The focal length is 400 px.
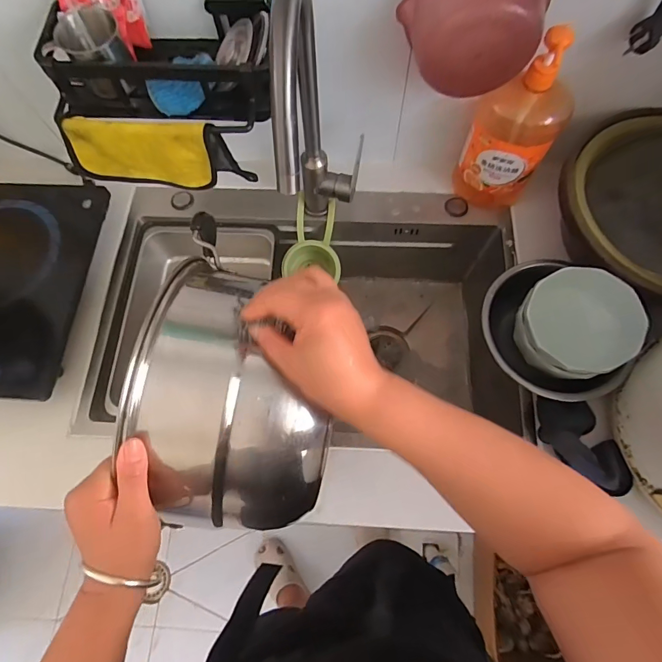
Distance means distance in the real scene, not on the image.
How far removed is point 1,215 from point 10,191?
53 millimetres

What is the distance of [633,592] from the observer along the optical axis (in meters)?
0.225

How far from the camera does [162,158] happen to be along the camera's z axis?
0.517 meters

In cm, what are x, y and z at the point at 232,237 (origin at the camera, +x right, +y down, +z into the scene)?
(-17.8, -16.9, 72.8)

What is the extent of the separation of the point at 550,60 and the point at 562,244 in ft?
0.867

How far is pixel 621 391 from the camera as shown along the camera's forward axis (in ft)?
1.754

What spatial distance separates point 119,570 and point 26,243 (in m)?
0.702

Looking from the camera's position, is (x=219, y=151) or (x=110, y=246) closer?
(x=219, y=151)

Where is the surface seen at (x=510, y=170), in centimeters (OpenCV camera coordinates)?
(27.2, -24.3, 61.0)

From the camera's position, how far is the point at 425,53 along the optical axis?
483 millimetres

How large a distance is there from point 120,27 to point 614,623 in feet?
2.420

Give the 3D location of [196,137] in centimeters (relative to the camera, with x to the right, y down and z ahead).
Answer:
(-16.0, -23.2, 48.1)

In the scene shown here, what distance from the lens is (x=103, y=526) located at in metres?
0.303

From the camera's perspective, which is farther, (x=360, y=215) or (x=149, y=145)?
(x=360, y=215)

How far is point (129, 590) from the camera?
314 millimetres

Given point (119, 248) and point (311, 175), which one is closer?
point (311, 175)

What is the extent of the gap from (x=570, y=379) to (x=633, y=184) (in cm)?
31.9

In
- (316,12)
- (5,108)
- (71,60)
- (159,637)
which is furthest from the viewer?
(159,637)

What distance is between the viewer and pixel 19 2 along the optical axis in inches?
21.73

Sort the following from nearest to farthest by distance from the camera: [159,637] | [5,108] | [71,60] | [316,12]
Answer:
[71,60]
[316,12]
[5,108]
[159,637]

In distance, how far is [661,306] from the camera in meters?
0.518

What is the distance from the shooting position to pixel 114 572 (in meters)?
0.305

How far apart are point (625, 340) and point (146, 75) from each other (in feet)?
2.263
